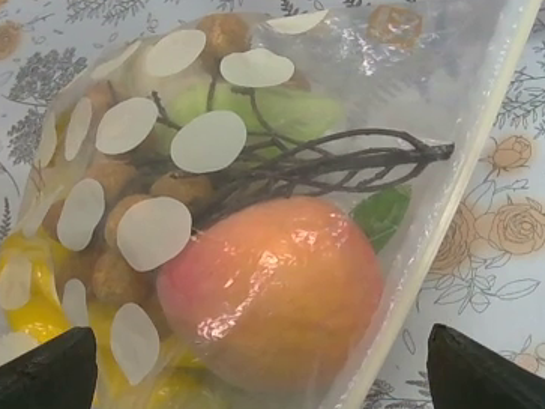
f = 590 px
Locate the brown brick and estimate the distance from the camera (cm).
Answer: I can't see the brown brick here.
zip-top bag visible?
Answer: yes
